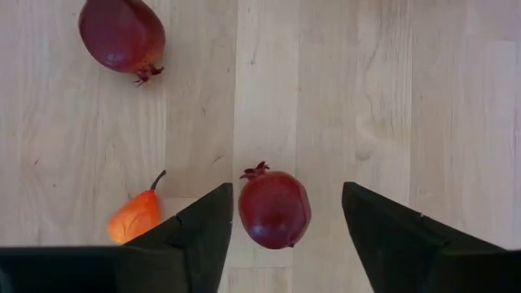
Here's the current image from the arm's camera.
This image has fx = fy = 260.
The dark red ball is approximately 4.7 cm in width.
